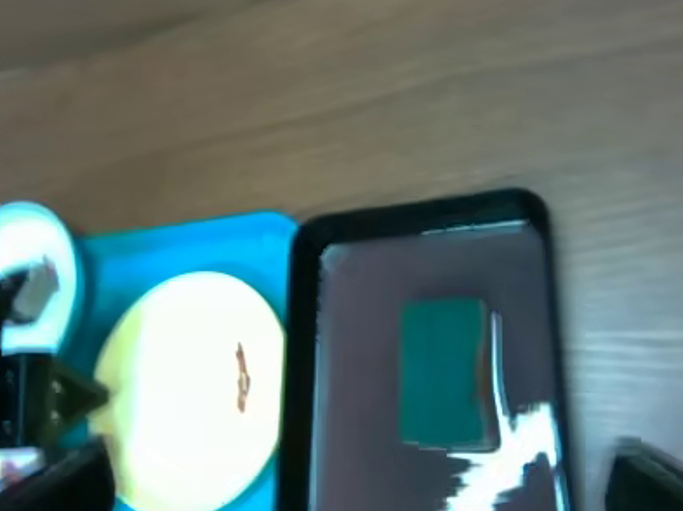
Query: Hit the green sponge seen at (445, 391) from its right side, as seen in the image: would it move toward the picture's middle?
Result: Yes
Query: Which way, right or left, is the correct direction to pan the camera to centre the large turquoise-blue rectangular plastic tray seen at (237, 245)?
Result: Left
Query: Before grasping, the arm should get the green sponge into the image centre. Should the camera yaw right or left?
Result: Right
